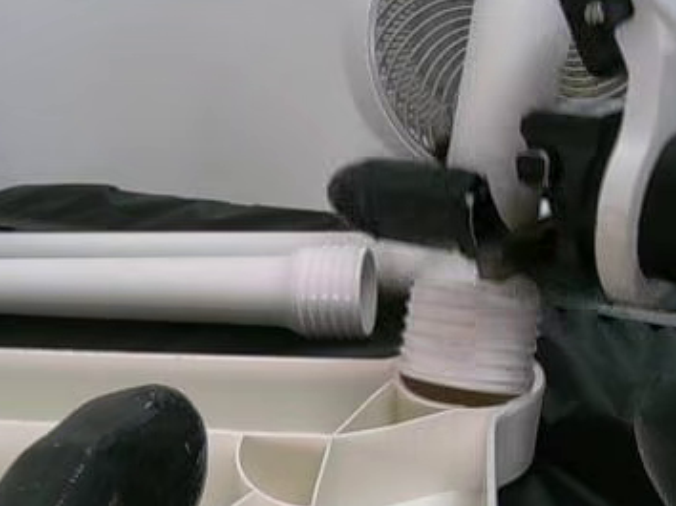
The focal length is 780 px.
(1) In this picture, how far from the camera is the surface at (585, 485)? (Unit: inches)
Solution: Approximately 10.7 inches.
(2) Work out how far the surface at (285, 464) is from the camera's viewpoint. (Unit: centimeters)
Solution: 27.4 centimeters, roughly.
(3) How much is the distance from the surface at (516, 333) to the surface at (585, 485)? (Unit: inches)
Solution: Roughly 2.4 inches in a straight line.
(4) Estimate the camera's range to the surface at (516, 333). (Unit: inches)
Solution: 11.6 inches, roughly.
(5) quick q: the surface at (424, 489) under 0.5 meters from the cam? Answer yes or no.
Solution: Yes.
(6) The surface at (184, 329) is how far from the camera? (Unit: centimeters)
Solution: 43.3 centimeters from the camera.
